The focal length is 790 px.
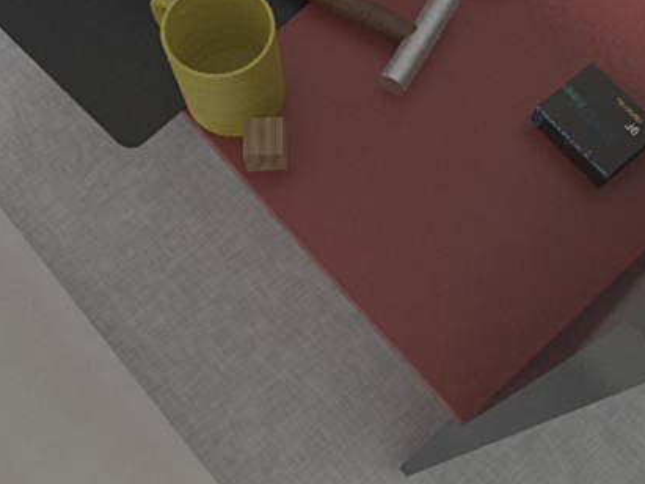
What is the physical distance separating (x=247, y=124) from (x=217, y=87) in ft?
0.196

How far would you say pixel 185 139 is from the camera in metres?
1.554

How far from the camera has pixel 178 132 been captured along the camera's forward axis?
1559 millimetres

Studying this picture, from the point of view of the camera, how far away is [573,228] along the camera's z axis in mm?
680

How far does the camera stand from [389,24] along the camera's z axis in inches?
28.29

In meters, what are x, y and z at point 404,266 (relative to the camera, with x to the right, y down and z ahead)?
(0.070, 0.020, 0.675)

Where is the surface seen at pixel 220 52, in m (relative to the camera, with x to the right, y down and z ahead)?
(-0.094, -0.176, 0.737)

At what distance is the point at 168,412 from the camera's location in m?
1.396

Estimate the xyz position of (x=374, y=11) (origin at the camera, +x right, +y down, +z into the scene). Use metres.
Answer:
(0.048, -0.212, 0.721)

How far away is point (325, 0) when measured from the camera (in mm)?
734

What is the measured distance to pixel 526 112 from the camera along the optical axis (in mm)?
716

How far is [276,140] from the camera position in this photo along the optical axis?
2.219ft

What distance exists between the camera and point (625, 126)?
68.1 centimetres
